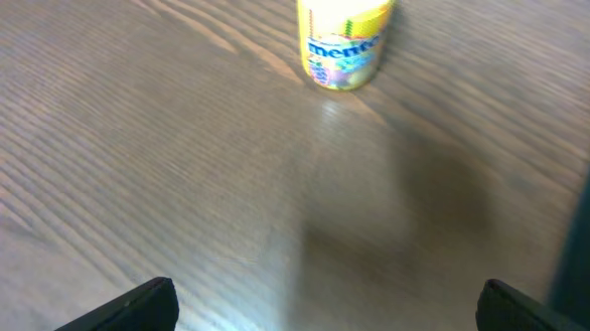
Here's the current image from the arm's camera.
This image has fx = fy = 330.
How far must the end effector move forward until its tips are level with the can?
(a) 2.7 in
(b) 1.4 in
(c) 10.2 in
(d) 5.2 in

d

Follow the gripper's pointing line: does it get within 1 in of the can?
(a) Yes
(b) No

b

